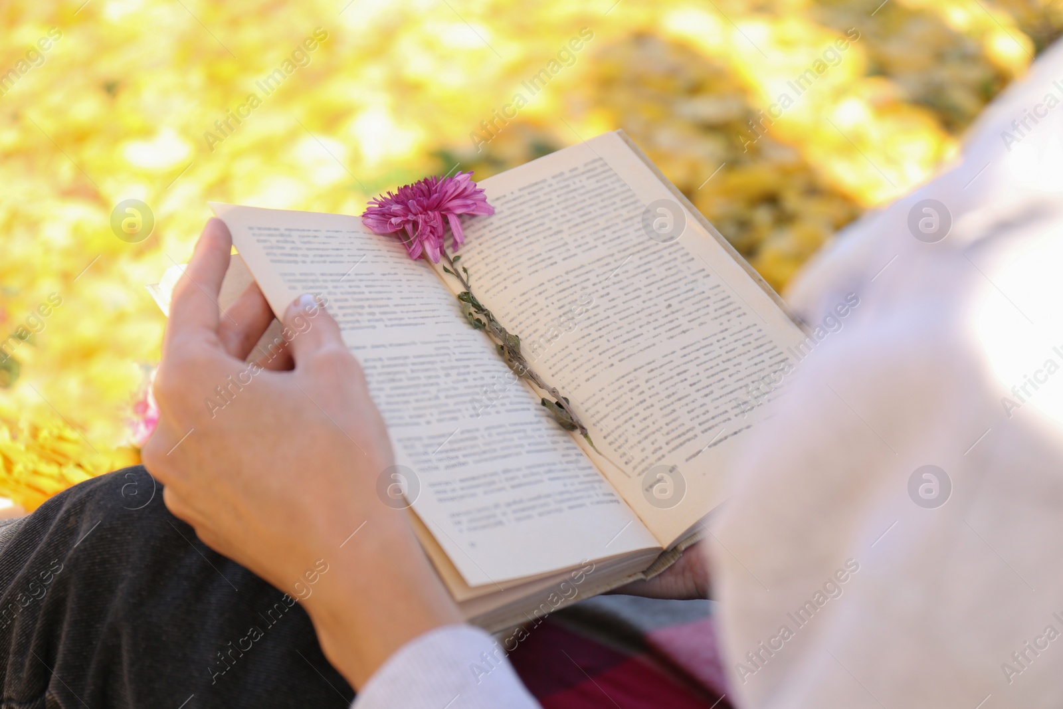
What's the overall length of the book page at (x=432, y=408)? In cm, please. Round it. About 19 cm.
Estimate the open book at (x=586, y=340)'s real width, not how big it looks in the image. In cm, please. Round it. That'd be about 23 cm.
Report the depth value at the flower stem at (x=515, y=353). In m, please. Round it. I'd say 0.41 m.
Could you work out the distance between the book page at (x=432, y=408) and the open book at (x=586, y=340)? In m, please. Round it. Approximately 0.08 m.
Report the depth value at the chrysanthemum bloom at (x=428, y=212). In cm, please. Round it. 43 cm.
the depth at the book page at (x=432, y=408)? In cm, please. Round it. Its depth is about 37 cm.
